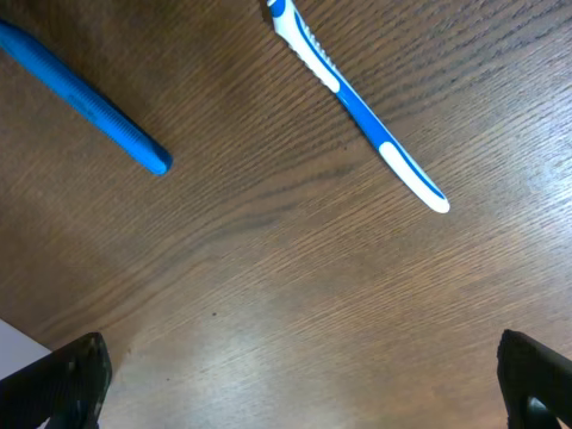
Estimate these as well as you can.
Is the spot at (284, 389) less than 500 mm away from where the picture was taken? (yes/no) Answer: yes
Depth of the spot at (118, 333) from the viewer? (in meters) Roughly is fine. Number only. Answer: 0.28
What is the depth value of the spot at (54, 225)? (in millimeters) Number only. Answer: 235
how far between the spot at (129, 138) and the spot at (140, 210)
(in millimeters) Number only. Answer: 49
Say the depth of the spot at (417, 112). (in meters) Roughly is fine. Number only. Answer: 0.17
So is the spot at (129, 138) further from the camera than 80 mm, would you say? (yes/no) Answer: yes
